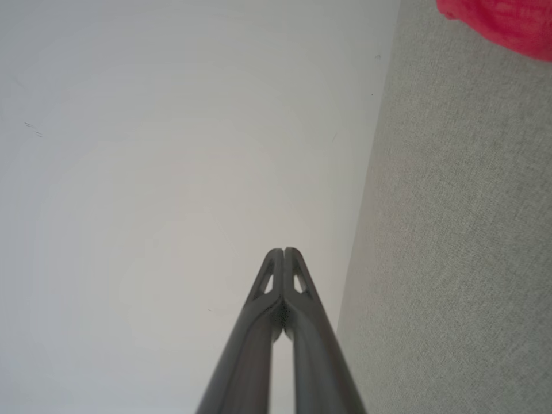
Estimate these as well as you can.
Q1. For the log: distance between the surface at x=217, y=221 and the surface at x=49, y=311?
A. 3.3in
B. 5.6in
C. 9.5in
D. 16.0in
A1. D. 16.0in

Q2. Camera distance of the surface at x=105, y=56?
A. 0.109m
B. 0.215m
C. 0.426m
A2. C. 0.426m

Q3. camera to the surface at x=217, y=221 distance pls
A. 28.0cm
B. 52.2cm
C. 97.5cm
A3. B. 52.2cm

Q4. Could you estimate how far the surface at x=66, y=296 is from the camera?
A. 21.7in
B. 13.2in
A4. A. 21.7in

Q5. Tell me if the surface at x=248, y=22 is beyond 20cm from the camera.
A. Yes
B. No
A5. A. Yes

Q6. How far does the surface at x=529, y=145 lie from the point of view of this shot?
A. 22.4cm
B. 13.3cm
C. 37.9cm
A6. B. 13.3cm

